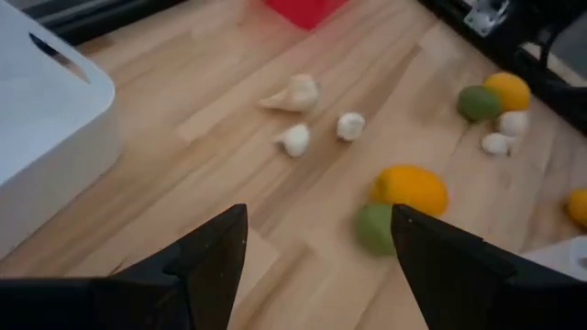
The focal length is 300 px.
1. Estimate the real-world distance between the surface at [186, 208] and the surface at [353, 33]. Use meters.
0.355 m
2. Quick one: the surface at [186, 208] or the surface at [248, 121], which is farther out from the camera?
The surface at [248, 121]
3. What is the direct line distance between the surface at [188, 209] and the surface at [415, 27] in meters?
0.478 m
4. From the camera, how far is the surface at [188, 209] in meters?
0.265 m
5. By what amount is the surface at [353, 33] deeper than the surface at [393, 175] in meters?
0.148 m
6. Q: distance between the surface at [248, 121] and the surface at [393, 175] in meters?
0.163 m
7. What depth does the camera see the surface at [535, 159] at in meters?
0.454 m
